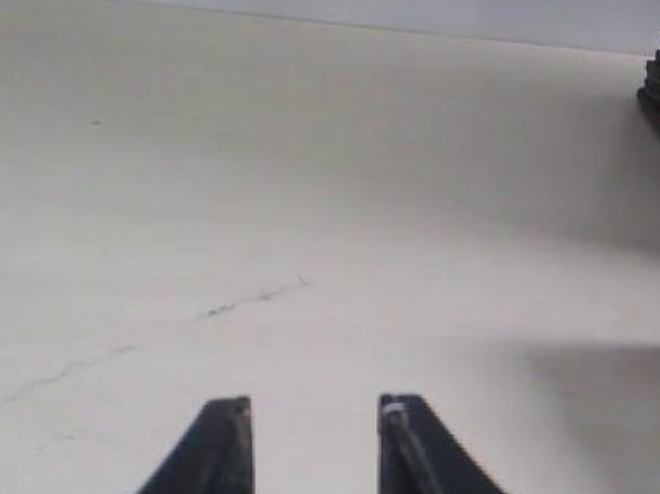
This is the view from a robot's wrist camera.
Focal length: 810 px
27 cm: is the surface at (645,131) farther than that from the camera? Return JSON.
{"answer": true}
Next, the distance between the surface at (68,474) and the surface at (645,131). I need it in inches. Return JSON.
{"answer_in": 17.8}
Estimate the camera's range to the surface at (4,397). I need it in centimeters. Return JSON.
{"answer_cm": 32.0}
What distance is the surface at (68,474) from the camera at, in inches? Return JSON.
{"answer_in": 11.7}
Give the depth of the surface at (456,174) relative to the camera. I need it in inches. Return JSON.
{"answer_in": 19.6}
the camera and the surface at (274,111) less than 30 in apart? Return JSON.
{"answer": true}
